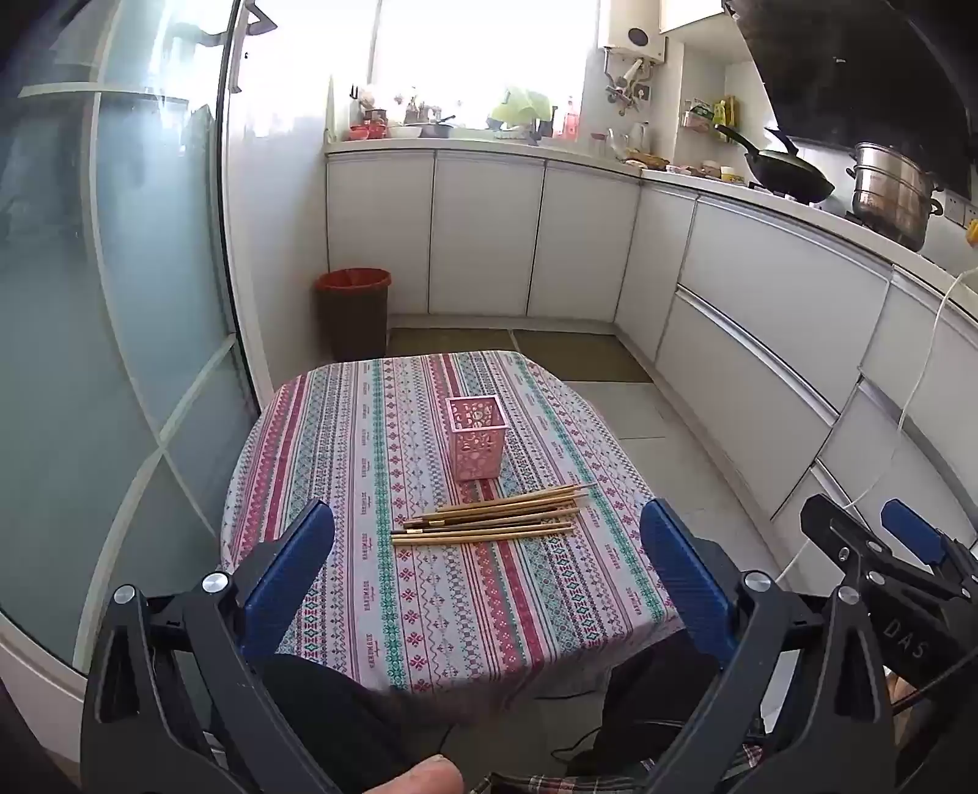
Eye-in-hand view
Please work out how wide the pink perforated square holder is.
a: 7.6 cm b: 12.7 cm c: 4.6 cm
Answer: a
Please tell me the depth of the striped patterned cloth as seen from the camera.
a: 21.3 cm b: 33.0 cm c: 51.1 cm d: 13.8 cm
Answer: c
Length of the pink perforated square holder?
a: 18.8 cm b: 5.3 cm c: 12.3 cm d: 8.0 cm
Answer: c
